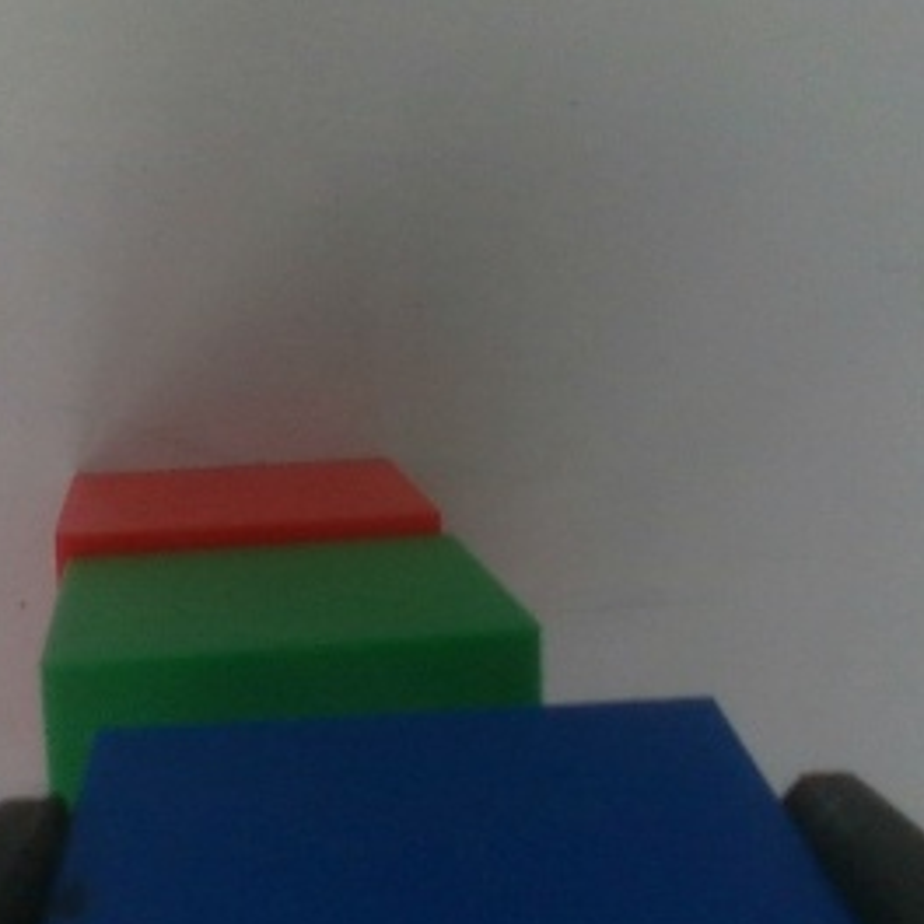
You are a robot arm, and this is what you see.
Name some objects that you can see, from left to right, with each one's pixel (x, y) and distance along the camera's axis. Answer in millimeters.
red block: [358, 498], 226 mm
green block: [369, 624], 181 mm

